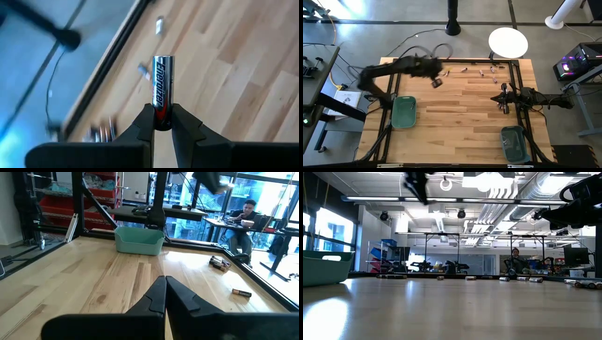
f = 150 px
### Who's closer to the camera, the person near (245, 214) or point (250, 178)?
The person near (245, 214).

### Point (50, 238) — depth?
About 2.52 m.

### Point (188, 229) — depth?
About 3.21 m.

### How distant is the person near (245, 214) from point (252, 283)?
About 2.52 m.

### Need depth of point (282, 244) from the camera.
About 2.80 m.

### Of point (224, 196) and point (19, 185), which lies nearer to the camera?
Point (19, 185).

